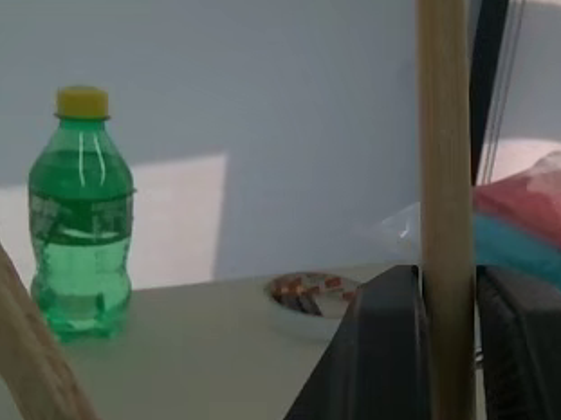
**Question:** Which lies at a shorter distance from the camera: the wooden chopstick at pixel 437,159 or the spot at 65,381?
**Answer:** The wooden chopstick at pixel 437,159

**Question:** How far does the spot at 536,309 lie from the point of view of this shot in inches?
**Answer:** 3.0 inches

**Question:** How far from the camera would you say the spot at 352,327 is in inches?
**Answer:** 3.0 inches

